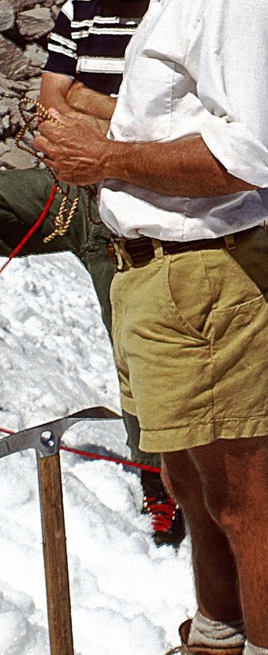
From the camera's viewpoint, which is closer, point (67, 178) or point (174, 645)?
point (67, 178)

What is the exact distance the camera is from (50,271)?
22.0 ft

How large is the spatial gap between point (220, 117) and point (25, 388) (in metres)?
2.91

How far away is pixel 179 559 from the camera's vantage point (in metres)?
3.28

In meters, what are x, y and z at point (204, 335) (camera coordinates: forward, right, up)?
(2.05, 0.16, -0.02)

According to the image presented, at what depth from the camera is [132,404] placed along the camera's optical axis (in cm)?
229

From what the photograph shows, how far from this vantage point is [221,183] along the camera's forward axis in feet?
6.14

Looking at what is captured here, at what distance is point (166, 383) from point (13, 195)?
197 cm

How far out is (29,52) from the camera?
907 cm

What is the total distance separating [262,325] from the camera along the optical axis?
6.79 ft

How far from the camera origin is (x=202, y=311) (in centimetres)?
204

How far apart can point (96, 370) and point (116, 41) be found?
236cm

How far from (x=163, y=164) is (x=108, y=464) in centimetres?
221

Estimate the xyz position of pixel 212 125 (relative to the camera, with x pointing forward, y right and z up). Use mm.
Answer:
(1811, 157, 403)

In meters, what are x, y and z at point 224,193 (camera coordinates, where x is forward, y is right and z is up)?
(1.90, 0.19, 0.28)

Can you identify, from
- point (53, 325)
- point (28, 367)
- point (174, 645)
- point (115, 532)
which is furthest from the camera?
point (53, 325)

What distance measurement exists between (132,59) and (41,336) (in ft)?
11.6

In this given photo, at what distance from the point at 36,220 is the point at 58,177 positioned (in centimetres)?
178

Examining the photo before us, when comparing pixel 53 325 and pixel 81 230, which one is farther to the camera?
pixel 53 325

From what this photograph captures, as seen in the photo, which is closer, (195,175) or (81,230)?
(195,175)

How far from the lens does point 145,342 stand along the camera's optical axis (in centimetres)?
209

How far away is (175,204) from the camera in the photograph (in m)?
1.99

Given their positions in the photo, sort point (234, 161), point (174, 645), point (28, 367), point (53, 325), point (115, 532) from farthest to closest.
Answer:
point (53, 325)
point (28, 367)
point (115, 532)
point (174, 645)
point (234, 161)
